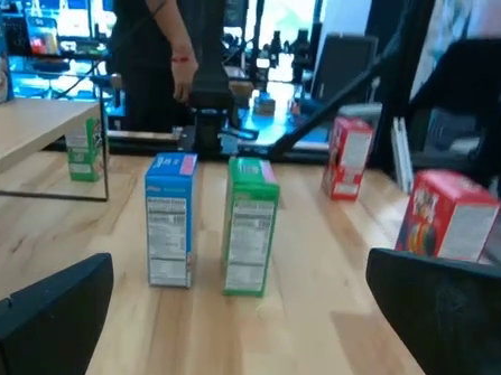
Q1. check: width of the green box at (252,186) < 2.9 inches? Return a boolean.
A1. True

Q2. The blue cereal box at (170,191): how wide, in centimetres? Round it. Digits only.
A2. 4

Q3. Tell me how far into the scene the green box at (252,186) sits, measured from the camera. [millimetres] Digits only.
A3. 329

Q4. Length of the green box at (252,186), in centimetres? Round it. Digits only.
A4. 14

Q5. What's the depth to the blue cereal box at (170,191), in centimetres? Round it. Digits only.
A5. 34

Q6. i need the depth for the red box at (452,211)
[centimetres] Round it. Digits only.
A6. 33

